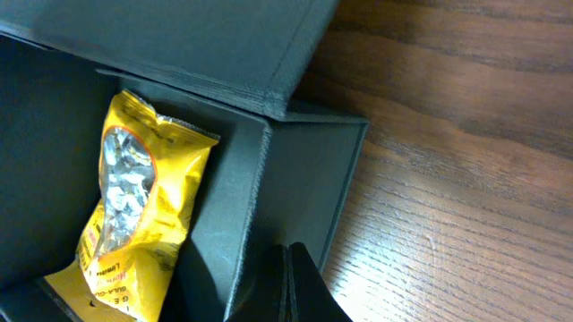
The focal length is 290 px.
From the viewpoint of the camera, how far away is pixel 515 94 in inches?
4.20

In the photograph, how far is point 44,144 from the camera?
7.46 inches

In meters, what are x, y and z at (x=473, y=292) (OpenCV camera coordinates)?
(0.080, 0.056, 0.121)

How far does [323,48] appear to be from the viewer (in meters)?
0.141

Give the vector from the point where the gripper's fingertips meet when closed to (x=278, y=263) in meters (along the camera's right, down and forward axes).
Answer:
(-0.001, -0.007, -0.018)

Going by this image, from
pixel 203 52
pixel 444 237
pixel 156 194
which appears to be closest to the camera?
pixel 203 52

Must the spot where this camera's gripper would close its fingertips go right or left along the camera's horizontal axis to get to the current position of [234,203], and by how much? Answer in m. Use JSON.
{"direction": "left", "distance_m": 0.029}

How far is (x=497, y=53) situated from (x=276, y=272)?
0.112 m

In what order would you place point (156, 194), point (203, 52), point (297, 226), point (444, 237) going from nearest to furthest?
1. point (203, 52)
2. point (297, 226)
3. point (444, 237)
4. point (156, 194)

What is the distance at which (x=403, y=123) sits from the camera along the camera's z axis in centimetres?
12.7

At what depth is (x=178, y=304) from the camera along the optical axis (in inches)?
8.15

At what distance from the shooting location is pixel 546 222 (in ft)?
0.350

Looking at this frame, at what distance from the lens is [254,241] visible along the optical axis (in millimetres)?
81

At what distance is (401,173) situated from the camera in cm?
13.0

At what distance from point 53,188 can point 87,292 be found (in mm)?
80

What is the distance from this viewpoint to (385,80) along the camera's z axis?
5.06 inches

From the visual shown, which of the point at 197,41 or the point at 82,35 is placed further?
the point at 82,35

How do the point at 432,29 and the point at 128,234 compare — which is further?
the point at 128,234

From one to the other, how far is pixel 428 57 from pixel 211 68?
92 mm

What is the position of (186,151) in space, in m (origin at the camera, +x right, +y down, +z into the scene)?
(-0.055, -0.005, 0.163)

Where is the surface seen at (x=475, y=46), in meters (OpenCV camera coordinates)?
(0.074, -0.044, 0.111)

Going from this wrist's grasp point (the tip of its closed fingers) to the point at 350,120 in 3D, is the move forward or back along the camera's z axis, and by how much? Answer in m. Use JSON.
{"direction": "forward", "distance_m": 0.020}

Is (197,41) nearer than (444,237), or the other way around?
(197,41)

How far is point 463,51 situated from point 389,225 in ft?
0.262

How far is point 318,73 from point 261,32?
7.6 centimetres

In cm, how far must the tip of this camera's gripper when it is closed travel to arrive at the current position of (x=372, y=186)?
6.4
